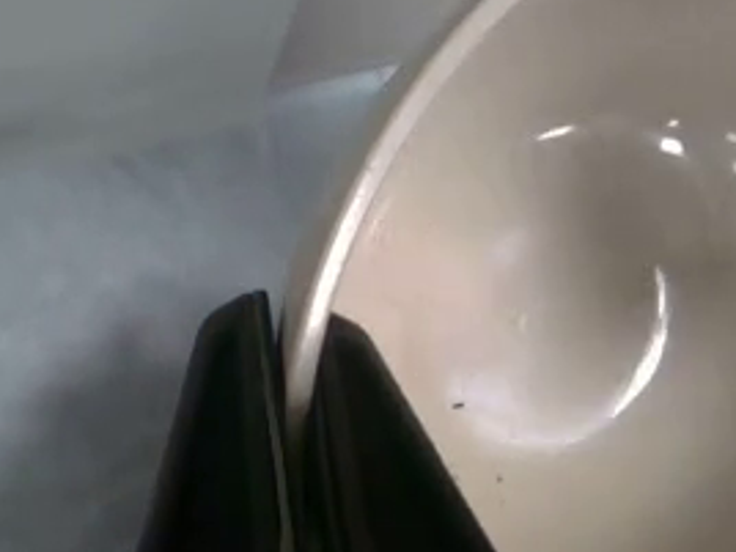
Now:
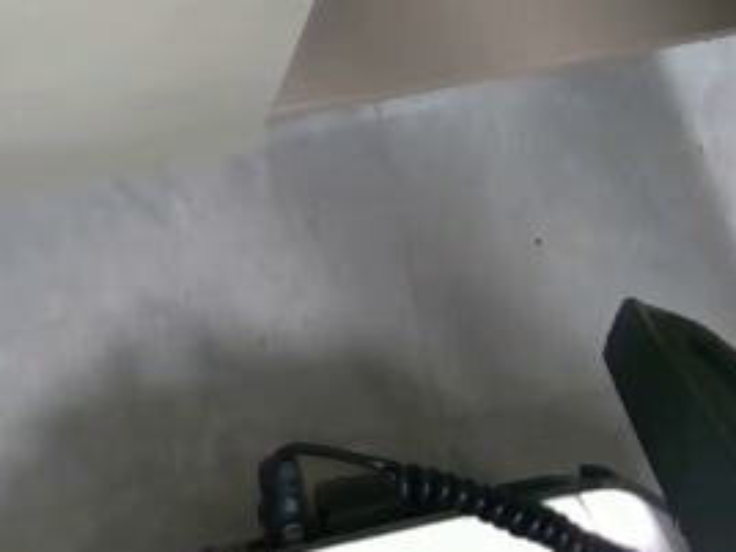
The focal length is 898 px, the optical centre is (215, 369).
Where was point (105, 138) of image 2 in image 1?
[98, 114]
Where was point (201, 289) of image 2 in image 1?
[202, 266]
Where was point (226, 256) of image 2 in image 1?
[227, 232]
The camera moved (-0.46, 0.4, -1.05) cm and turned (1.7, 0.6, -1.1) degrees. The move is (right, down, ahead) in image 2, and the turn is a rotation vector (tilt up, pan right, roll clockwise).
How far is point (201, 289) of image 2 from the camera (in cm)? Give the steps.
Match in image 1: (202, 266)
Lens distortion: small
Without the rotation = (202, 266) rotated by (-1.7, -0.6, 1.1) degrees = (194, 293)
Parallax in x = 194 - 201 = -7 px, too small to triangulate
Depth by eye ~ 71.9 cm
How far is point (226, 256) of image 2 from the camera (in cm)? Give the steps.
Match in image 1: (227, 232)
Lens distortion: small
Without the rotation = (227, 232) rotated by (-1.7, -0.6, 1.1) degrees = (220, 259)
Parallax in x = 220 - 226 = -6 px, too small to triangulate
Depth by eye ~ 72.1 cm
